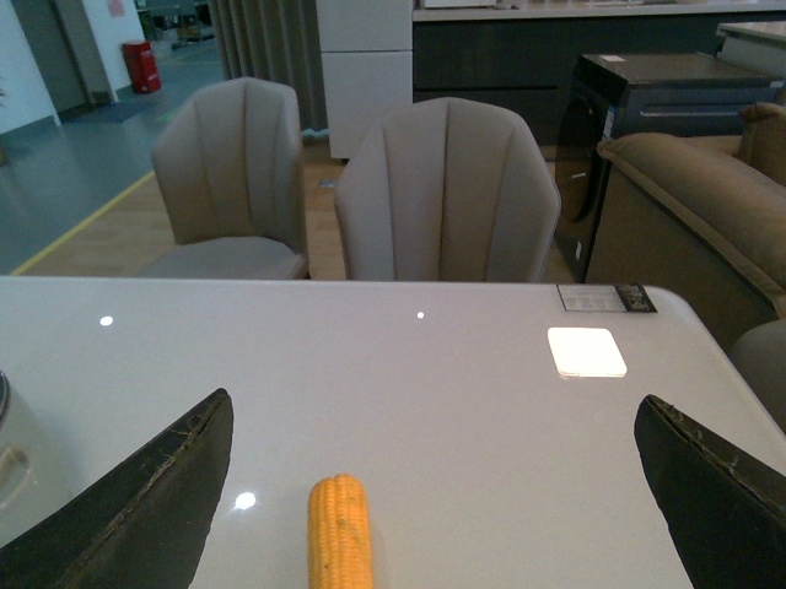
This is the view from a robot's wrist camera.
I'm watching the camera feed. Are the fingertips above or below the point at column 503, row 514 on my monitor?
above

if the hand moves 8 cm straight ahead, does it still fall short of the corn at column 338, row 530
yes

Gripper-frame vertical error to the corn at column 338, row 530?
down by 28.1 cm

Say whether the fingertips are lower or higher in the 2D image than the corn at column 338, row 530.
higher

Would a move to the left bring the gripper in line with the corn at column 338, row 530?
yes

